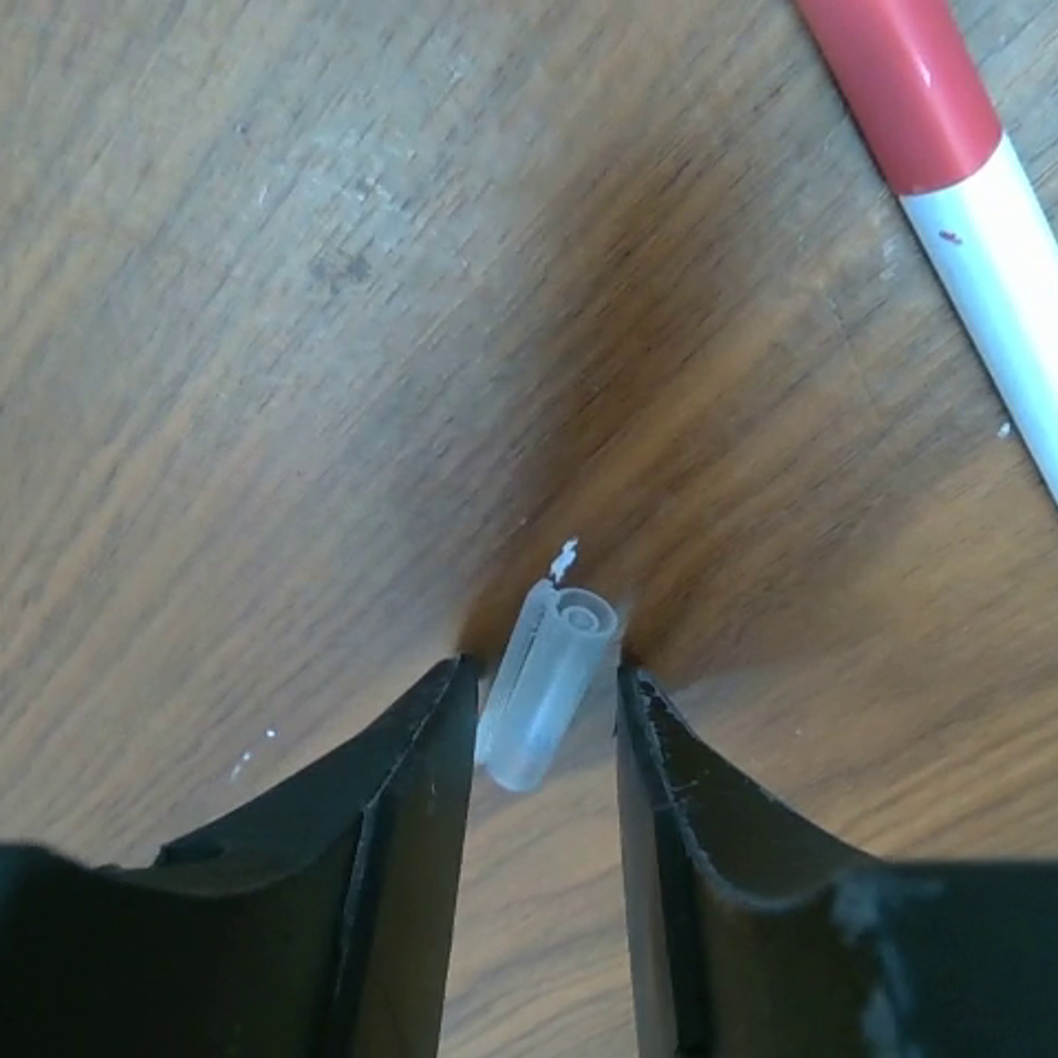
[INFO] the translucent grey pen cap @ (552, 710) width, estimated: 0.015 meters
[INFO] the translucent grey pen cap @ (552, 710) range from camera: 0.145 meters
